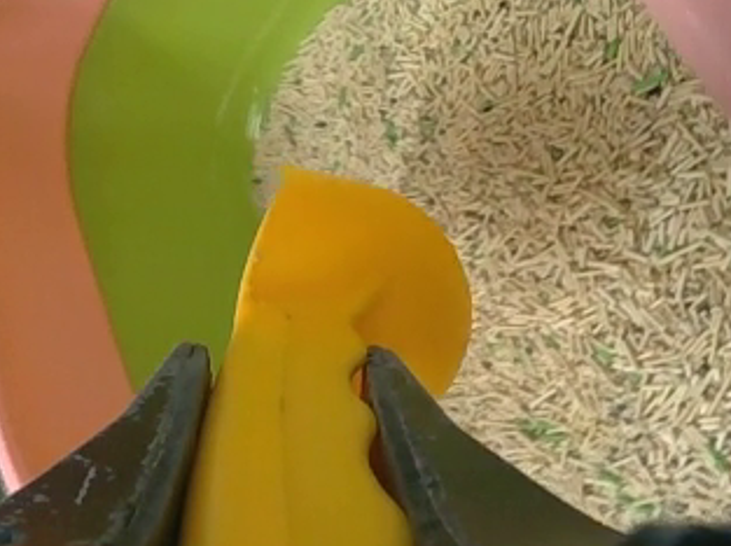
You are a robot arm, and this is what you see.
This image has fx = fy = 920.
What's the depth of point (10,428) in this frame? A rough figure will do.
27 centimetres
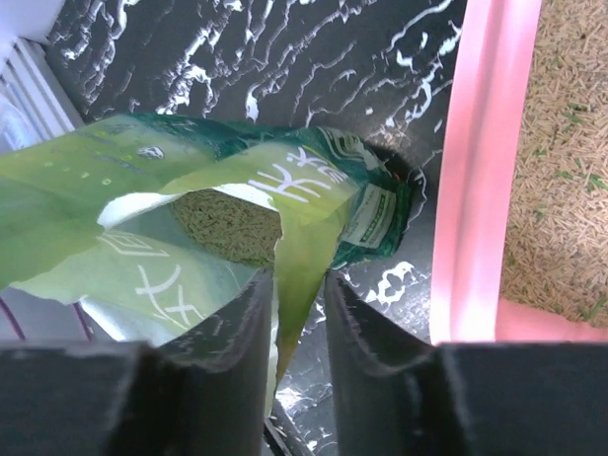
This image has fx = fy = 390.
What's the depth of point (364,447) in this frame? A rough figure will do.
7 centimetres
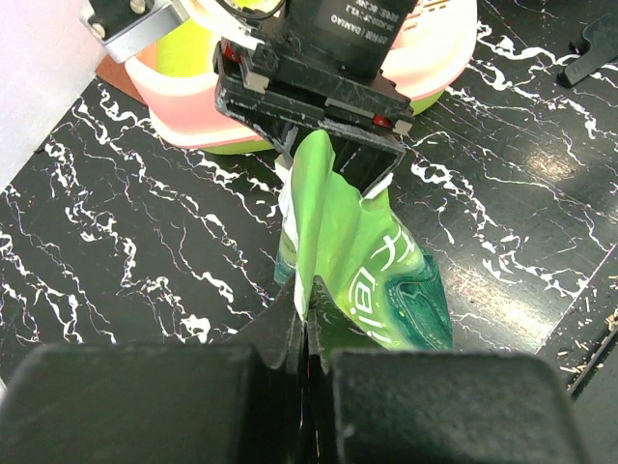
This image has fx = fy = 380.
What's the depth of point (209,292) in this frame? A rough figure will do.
45 centimetres
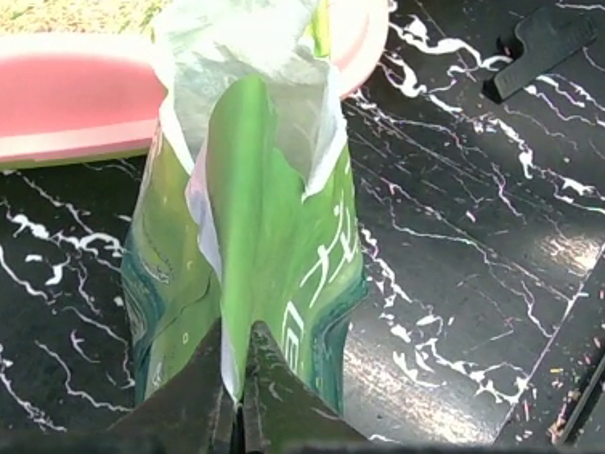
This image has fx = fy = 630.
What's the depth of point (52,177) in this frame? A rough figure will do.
44 centimetres
